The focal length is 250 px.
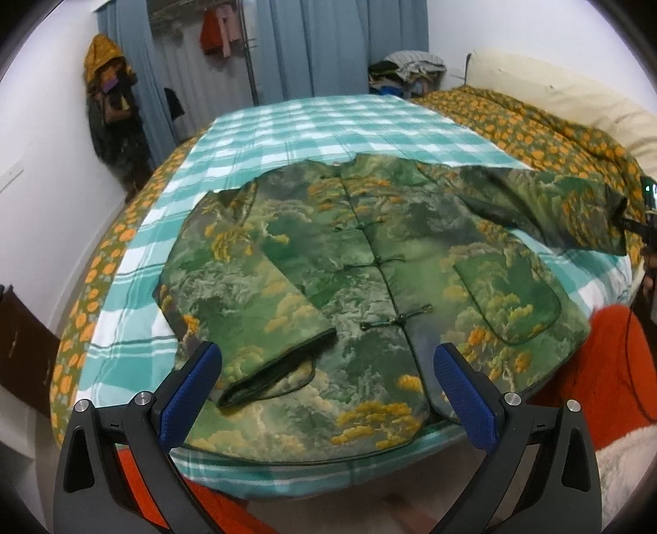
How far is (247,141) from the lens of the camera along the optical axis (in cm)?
87.7

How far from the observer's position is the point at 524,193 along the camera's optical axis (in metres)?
0.38

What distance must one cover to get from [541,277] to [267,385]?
0.39 meters

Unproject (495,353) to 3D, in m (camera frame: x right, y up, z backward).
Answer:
(0.182, -0.088, -0.218)

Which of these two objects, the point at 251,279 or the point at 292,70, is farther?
the point at 292,70

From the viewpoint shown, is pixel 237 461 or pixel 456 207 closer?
pixel 237 461

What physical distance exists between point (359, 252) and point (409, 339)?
14.8 cm

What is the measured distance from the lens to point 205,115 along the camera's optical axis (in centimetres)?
309.4

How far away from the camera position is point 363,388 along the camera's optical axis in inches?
8.33

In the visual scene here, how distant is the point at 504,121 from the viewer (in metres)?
0.79

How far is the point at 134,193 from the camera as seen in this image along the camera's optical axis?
1.95 metres

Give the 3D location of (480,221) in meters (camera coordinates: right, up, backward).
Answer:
(0.277, 0.091, -0.389)

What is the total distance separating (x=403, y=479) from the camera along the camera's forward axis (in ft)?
1.61

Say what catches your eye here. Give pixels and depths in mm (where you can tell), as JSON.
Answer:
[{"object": "green jacket", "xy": [361, 263], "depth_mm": 332}, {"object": "checked bedspread", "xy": [328, 132], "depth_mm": 861}, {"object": "cream pillow", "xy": [575, 95]}, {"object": "orange-flowered quilt", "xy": [546, 123]}]

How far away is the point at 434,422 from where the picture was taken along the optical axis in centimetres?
18.9

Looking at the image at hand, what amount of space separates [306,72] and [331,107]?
3.802ft

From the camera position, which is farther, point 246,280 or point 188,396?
point 246,280

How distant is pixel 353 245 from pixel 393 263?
0.07 meters
